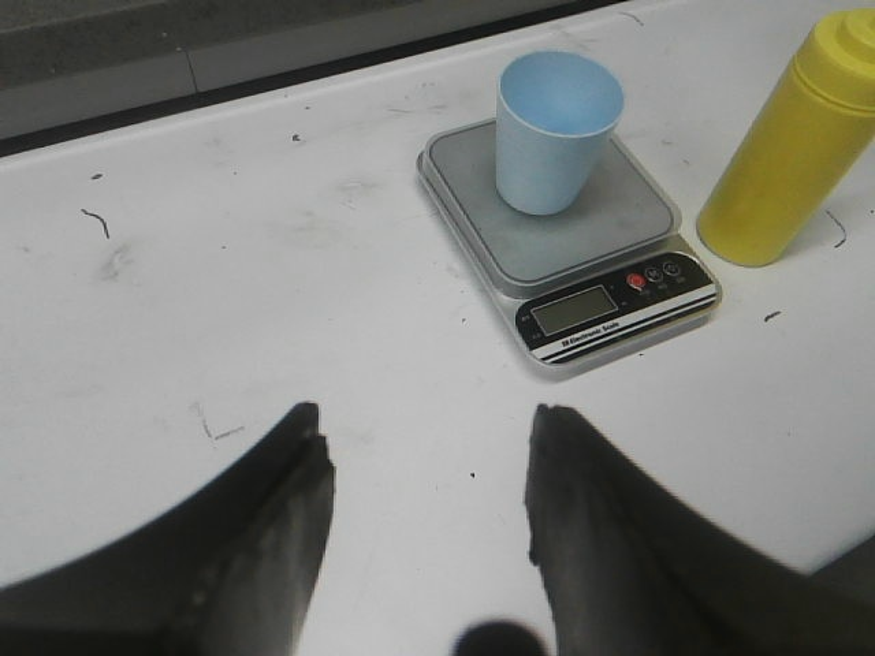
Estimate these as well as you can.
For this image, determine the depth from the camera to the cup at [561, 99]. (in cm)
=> 43.1cm.
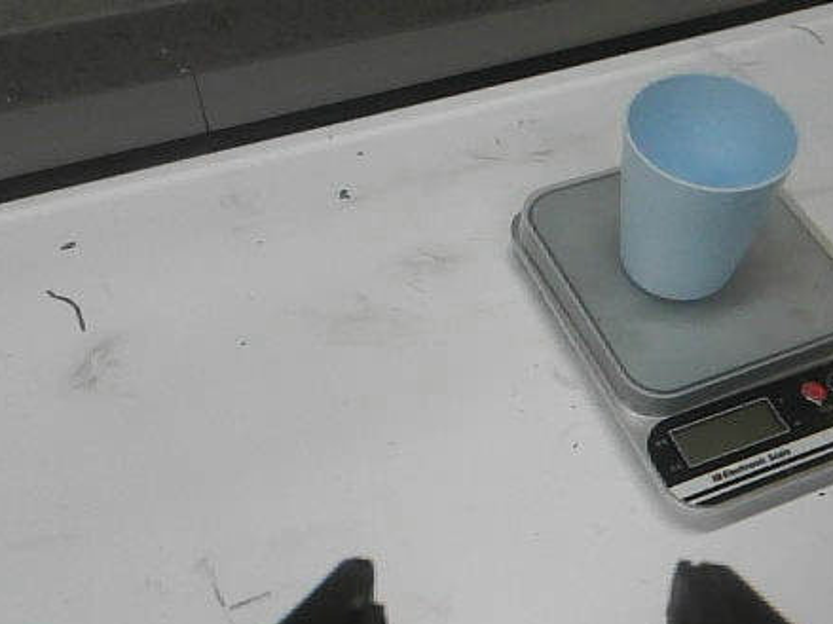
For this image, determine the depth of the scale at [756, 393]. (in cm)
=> 44.2cm.
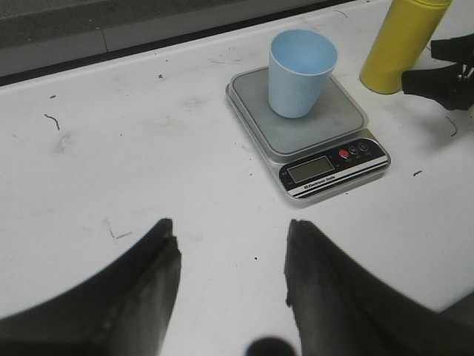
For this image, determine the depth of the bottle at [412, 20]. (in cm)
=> 44.4cm.
